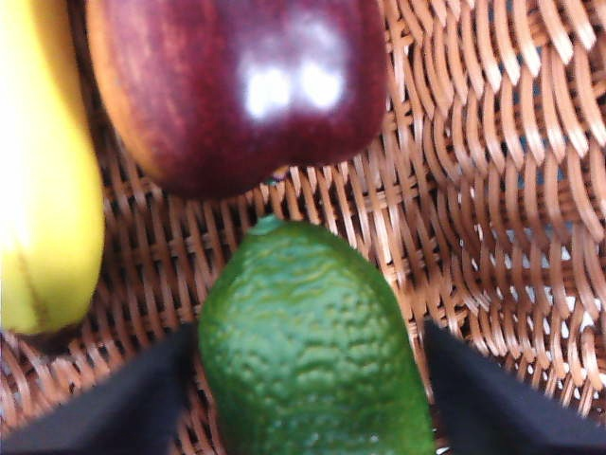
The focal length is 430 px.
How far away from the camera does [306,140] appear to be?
0.302 feet

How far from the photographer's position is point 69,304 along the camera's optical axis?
0.361 feet

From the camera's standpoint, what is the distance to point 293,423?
3.50 inches

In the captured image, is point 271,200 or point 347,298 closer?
point 347,298

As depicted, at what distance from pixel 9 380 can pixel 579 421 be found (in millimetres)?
164

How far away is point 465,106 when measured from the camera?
0.126 meters

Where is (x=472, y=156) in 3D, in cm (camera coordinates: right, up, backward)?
(4.7, 2.1, -12.6)

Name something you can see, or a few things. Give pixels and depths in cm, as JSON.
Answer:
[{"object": "avocado", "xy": [308, 352], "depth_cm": 8.9}, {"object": "basket", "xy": [492, 190], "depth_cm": 12.3}]

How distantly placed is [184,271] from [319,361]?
0.074m

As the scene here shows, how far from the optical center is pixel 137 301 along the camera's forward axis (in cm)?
14.5

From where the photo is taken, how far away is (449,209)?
14.0 cm

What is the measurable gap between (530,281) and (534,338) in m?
0.018

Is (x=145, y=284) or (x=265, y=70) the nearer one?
(x=265, y=70)

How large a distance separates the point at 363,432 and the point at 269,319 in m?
0.030

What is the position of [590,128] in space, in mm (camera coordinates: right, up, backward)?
(62, 22, -96)

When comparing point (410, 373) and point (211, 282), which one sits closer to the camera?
point (410, 373)

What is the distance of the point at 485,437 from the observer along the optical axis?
83mm

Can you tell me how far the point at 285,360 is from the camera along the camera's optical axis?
0.292 ft
